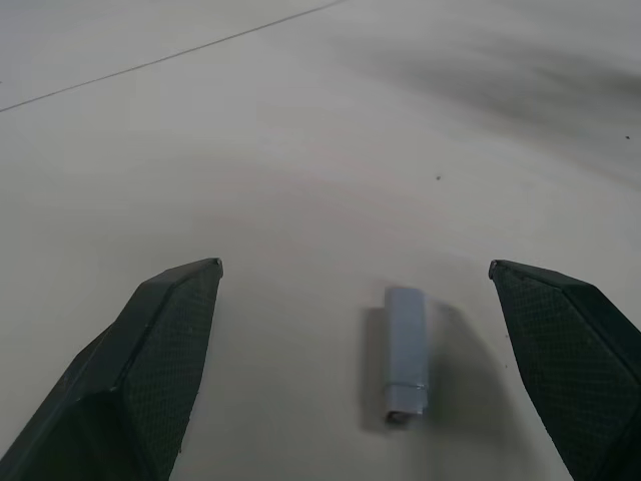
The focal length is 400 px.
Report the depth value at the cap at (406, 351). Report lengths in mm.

90

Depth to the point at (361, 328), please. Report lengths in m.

0.104

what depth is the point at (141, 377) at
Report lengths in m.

0.060

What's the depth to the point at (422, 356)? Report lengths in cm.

8.9

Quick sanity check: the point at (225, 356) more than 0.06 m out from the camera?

yes

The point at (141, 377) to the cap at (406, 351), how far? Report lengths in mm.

56

